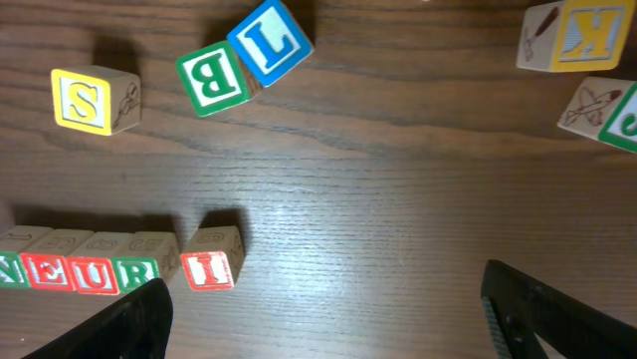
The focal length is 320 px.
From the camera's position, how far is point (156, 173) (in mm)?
213

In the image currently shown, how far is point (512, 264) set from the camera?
0.23m

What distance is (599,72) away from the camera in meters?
0.18

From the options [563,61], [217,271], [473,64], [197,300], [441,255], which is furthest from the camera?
[197,300]

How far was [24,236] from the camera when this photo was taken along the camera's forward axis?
0.22 metres

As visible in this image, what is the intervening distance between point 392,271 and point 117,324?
0.20m

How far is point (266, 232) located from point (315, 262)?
1.65 inches

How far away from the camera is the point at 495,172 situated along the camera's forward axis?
0.663 ft

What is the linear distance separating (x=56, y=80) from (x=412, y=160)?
20.0 centimetres

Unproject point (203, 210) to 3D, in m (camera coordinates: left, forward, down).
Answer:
(0.077, 0.222, 0.023)

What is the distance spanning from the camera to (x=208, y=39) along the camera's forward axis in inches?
7.09

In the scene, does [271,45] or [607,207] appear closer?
[271,45]

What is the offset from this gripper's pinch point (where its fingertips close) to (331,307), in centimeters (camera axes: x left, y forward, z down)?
(-1.3, 15.6, 6.6)

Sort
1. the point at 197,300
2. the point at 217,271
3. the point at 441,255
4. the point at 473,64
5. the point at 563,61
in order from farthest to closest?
the point at 197,300 → the point at 441,255 → the point at 217,271 → the point at 473,64 → the point at 563,61

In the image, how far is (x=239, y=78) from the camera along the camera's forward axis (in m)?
0.16

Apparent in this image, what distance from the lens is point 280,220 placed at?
8.78 inches

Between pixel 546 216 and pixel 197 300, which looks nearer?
pixel 546 216

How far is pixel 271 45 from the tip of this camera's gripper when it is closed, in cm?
11.5

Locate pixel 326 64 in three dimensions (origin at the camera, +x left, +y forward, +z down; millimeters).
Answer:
(-7, 182, -64)

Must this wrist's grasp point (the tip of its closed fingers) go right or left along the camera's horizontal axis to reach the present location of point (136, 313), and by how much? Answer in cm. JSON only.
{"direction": "left", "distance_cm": 4.4}

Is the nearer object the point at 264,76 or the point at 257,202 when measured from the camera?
the point at 264,76

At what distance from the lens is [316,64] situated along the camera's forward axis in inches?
7.19

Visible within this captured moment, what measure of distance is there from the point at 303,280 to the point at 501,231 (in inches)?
5.64

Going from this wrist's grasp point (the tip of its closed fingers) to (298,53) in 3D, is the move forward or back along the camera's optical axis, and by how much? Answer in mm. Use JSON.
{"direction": "forward", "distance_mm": 58}

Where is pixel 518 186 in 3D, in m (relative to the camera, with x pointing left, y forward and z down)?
(-0.130, 0.205, 0.006)

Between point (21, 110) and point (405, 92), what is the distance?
0.778 ft

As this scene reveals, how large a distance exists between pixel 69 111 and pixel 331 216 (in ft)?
0.53
